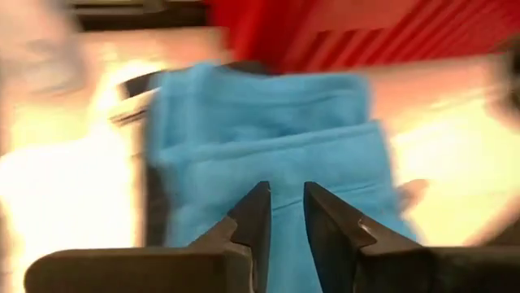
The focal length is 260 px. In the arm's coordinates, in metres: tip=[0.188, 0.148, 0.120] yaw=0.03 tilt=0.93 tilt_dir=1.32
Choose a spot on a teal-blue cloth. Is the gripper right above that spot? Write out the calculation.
Teal-blue cloth: pixel (268, 114)
Going straight down, the gripper lands at: (226, 243)
Gap right in the picture ~ -0.001 m
Gap up in the picture ~ 0.052 m
Picture right, in the arm's axes = (cos(yaw), sin(yaw)) = (cos(0.03), sin(0.03)) = (1.000, 0.030)
Picture up, in the arm's axes = (-sin(yaw), cos(yaw)) = (-0.030, 1.000)
Move = gap right * picture right + gap up * picture up = -0.001 * (1.000, 0.030) + 0.052 * (-0.030, 1.000) = (-0.003, 0.052) m
Target = tip + move = (0.188, 0.148) + (-0.003, 0.052) = (0.185, 0.200) m
Length of the move = sqrt((-0.003)**2 + 0.052**2) = 0.052 m
Lined up (within 0.02 m)? 0.052 >= 0.02, so no
